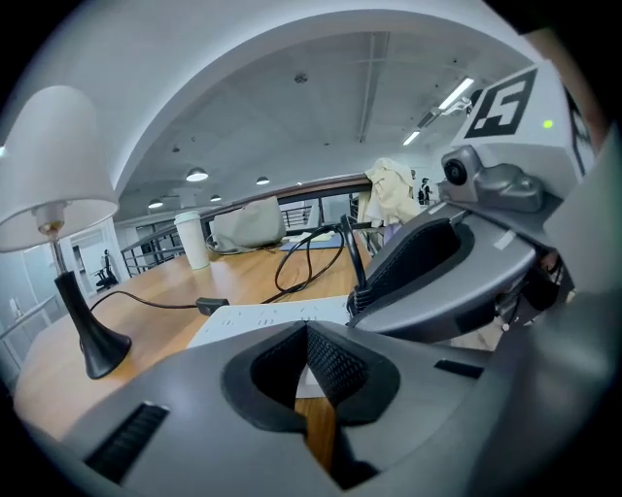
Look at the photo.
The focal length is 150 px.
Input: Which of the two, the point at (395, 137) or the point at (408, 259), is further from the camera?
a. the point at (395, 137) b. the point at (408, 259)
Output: a.
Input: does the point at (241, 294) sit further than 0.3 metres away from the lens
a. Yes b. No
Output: b.
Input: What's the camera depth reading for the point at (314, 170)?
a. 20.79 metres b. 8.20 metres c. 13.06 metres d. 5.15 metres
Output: d.
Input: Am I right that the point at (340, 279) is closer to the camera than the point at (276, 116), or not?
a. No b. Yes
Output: b.
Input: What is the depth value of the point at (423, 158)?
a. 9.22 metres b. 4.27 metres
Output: b.
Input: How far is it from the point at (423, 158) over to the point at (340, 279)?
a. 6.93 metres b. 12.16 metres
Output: a.
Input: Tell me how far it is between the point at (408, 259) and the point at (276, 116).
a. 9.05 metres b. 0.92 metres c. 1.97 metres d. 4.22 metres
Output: d.
